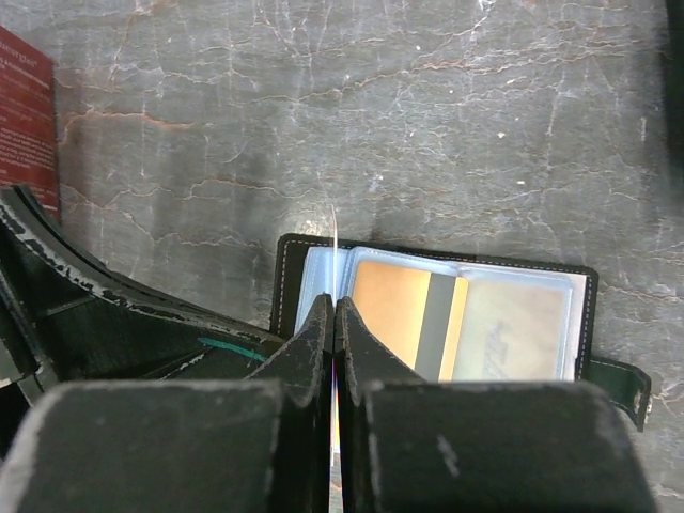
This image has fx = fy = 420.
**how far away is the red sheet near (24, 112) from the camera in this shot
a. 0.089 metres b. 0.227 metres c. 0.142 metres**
b

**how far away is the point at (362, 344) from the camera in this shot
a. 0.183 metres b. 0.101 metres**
b

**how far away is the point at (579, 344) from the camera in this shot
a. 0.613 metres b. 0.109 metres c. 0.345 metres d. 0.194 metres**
d

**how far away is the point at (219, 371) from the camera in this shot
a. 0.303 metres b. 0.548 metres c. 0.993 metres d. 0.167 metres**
d

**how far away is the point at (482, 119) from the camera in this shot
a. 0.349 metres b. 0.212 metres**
b

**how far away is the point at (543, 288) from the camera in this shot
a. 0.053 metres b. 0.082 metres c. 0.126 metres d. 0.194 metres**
d

